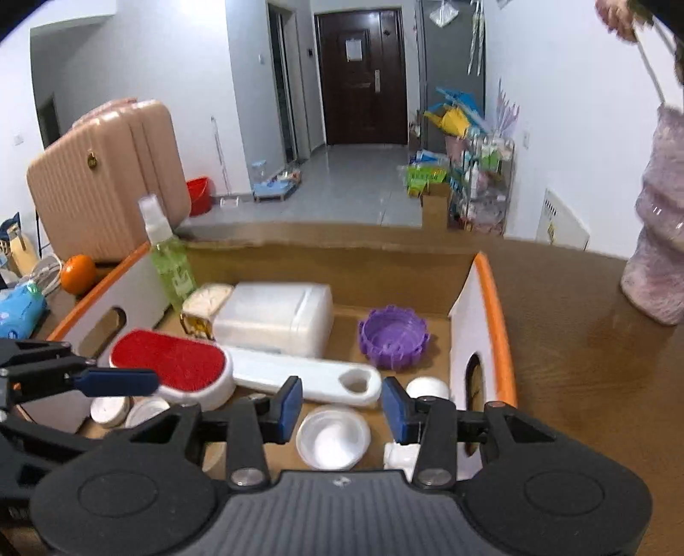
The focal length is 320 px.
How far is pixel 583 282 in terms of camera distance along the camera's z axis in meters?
0.301

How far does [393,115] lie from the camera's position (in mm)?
3779

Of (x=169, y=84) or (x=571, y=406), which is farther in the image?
(x=169, y=84)

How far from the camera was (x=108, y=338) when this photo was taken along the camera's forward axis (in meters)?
0.239

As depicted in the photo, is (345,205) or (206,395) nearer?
(206,395)

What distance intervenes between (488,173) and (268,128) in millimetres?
2192

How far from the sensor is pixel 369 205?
2.410 metres

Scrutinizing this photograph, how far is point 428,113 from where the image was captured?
213.3 cm

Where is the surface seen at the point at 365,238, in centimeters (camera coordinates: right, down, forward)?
(2.7, -8.8, 39.1)

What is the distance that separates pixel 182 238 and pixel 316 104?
167.46 inches

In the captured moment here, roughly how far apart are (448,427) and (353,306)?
20.3 cm

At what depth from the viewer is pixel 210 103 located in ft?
6.854

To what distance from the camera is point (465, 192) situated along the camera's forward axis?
5.830 feet

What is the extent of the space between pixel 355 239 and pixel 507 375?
286mm

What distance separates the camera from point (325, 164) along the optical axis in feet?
11.375

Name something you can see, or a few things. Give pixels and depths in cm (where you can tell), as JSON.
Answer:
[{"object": "purple ring dish", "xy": [393, 335]}, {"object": "green spray bottle", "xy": [169, 261], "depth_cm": 25.5}, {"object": "white plastic case", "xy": [278, 318], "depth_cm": 23.2}, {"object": "open cardboard box", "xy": [498, 325], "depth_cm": 16.5}, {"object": "red-faced white brush", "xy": [171, 363], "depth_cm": 21.4}, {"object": "pink suitcase", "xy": [107, 179], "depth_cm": 30.8}]

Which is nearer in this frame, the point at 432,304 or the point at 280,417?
the point at 280,417

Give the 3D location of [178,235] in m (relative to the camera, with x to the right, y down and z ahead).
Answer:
(-0.272, -0.119, 0.461)
